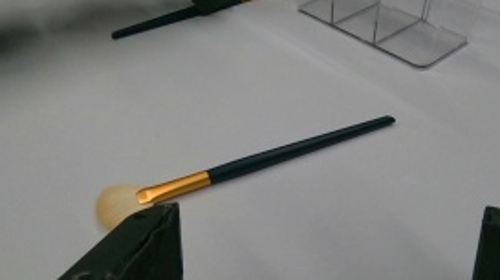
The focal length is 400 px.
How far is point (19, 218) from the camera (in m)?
0.198
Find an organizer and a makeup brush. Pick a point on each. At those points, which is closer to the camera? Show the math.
Organizer: pixel (409, 15), depth ≈ 25.1 cm
Makeup brush: pixel (123, 200), depth ≈ 19.1 cm
Comparison: 19.1 < 25.1
Answer: makeup brush
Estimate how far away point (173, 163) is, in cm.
21.7
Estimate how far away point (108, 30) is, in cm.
32.4
